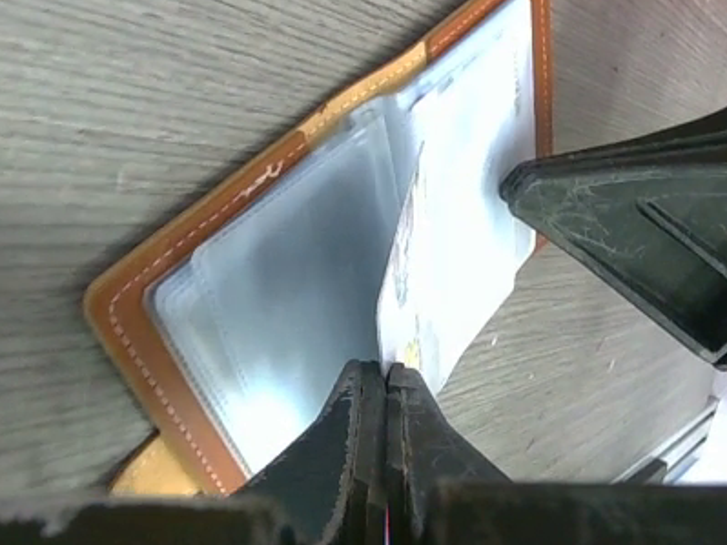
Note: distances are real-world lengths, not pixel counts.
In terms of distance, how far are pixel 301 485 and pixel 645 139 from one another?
169mm

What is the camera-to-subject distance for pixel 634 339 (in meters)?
0.412

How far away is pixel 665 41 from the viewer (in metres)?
0.313

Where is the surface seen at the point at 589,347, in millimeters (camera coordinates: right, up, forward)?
(114, -38, 354)

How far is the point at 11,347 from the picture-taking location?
0.398 ft

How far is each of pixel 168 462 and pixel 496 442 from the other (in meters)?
0.176

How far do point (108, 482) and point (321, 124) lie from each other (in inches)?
3.40

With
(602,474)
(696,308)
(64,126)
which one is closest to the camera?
(64,126)

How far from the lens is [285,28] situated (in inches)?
5.76

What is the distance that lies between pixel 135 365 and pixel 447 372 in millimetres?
108

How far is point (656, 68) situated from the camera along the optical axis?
1.025 feet

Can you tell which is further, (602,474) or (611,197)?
(602,474)

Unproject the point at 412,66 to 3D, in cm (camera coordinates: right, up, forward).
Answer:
(1.2, 4.9, 17.2)

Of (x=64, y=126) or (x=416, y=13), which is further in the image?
(x=416, y=13)

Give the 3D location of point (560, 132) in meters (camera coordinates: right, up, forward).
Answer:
(0.071, 0.051, 0.257)

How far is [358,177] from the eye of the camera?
0.549ft

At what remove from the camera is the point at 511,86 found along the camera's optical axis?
0.202m

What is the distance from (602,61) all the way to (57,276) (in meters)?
0.217

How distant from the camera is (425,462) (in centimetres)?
9.0

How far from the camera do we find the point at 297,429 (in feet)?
0.592

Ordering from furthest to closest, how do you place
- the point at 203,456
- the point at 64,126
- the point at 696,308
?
the point at 696,308
the point at 203,456
the point at 64,126

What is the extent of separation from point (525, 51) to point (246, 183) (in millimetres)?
101

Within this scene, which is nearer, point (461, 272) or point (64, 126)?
point (64, 126)
